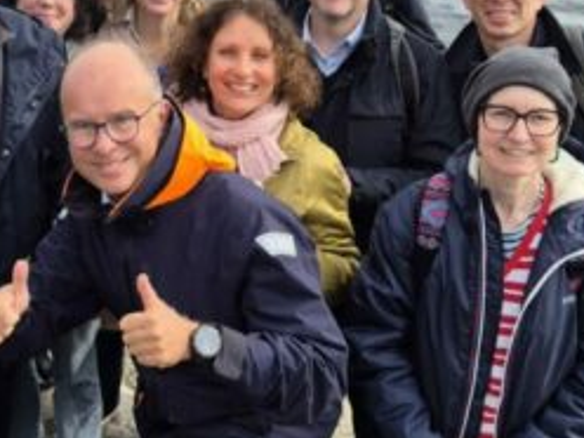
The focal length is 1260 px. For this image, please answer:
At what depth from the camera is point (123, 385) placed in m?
6.50

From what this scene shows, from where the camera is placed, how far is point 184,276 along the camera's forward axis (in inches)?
141

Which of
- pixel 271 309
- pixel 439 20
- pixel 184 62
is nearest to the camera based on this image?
pixel 271 309

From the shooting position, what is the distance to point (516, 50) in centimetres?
387

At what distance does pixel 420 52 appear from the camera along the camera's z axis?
15.7ft

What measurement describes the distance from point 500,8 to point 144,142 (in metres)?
1.73

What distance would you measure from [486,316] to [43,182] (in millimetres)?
1602

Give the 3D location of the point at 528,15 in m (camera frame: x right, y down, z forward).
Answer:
(0.86, -0.75, 4.67)

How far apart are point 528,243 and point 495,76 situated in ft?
1.65

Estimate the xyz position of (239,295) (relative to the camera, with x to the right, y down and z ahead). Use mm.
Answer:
(-151, 216, 3586)

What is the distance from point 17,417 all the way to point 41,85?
158 centimetres

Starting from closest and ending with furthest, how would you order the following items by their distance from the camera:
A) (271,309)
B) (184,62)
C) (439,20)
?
1. (271,309)
2. (184,62)
3. (439,20)

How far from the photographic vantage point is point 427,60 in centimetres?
478

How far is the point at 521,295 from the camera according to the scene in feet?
12.5

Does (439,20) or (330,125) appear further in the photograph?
(439,20)

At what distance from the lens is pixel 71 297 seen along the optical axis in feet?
12.8

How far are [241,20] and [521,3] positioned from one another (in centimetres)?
110

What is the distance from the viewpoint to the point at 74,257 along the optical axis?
3851mm

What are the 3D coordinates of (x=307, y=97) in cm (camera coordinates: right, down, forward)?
(5, -41, 428)

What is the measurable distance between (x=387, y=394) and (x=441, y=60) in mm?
1443

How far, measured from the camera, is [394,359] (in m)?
4.00

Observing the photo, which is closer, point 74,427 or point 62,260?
point 62,260
